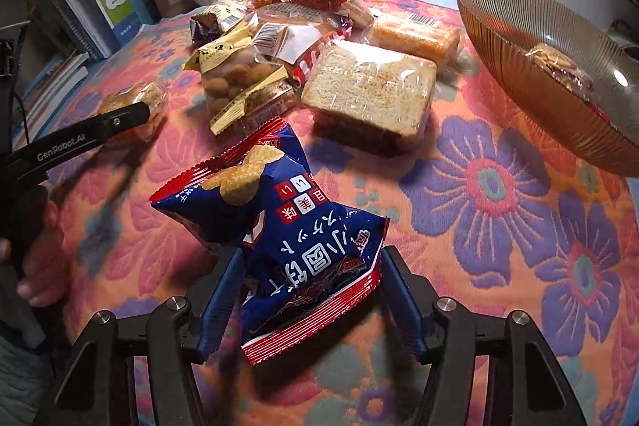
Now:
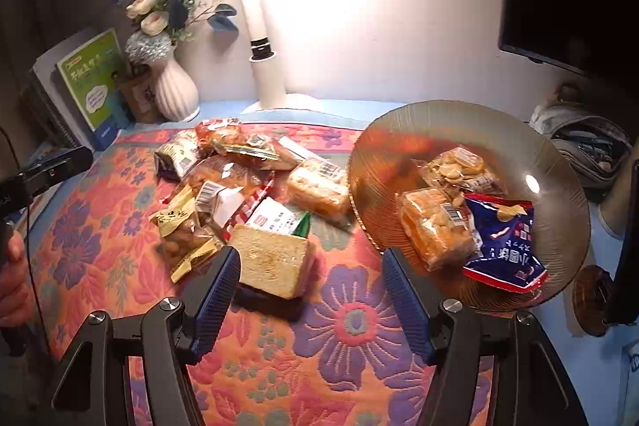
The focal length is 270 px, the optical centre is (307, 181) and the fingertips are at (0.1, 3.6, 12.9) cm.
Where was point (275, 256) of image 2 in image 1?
[390, 77]
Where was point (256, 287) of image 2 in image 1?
[360, 118]
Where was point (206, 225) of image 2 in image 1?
[270, 60]
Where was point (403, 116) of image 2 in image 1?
out of view
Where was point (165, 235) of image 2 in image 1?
[208, 70]
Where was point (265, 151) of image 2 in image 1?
out of view
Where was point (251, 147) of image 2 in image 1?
out of view
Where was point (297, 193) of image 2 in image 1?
[385, 40]
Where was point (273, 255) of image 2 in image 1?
[388, 76]
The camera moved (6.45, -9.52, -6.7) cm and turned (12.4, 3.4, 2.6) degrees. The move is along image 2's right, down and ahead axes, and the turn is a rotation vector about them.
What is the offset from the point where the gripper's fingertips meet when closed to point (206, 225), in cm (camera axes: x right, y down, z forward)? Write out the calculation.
Same point in image 1: (270, 60)
Lens distortion: too large to triangulate
Depth ≈ 29.5 cm
Right of the camera ≈ -11.7 cm
Down from the camera ≈ 5.2 cm
From the fingertips = (right, down, depth) - fingertips = (-11.7, 5.2, 29.5) - (0.1, 3.6, 12.9) = (-11.8, 1.6, 16.6) cm
Between the fingers? no
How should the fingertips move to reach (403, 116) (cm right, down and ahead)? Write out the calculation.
Same point in image 1: out of view, so can't triangulate
Depth ≈ 31.2 cm
Right of the camera ≈ 11.8 cm
Down from the camera ≈ -8.1 cm
From the fingertips = (right, down, depth) - fingertips = (11.8, -8.1, 31.2) - (0.1, 3.6, 12.9) = (11.7, -11.7, 18.3) cm
Between the fingers? no
